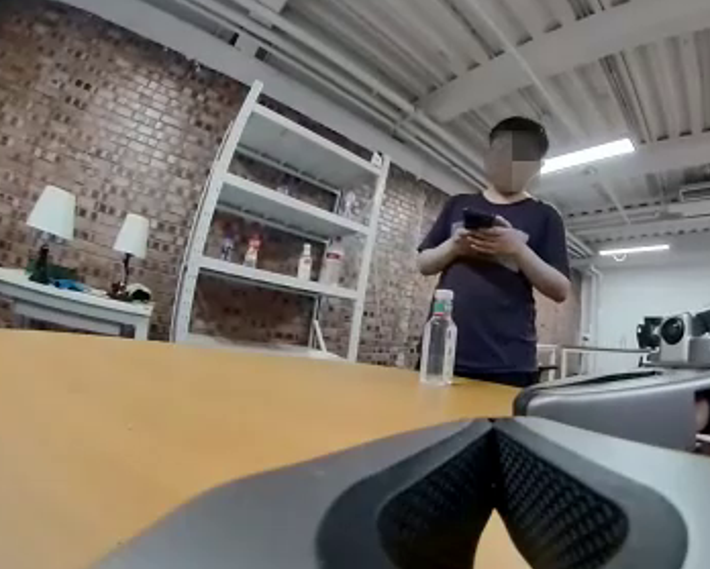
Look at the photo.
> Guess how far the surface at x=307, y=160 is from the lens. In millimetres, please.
About 2057mm.
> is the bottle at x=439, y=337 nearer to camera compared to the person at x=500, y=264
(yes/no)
Yes.
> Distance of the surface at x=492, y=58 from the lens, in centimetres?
About 187.1cm.
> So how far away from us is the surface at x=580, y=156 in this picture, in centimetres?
About 184.3cm.
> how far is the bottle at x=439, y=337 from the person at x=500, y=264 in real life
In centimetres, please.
About 40.3cm.
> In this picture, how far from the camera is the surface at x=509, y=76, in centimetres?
About 172.2cm.
